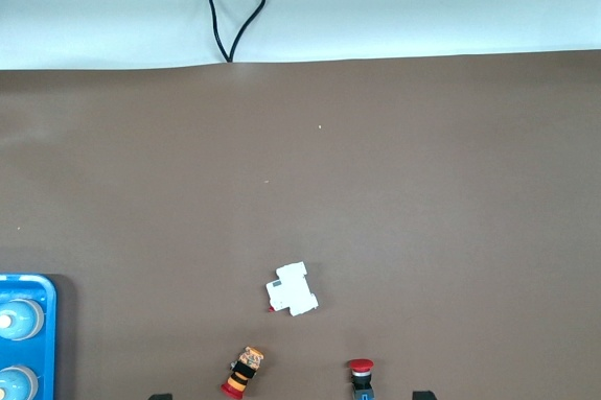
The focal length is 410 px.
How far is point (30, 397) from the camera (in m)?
0.62
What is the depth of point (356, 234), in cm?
66.7
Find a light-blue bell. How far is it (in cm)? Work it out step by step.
Location: (19, 318)
Endpoints: (17, 300), (17, 339)
Span in pixels = 339 − 300 = 39 px
Real span ≈ 6.0 cm
Distance from the camera = focal length × real span / span in pixels = 410 × 6.0 / 39 = 63.1 cm
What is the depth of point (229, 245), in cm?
65.8
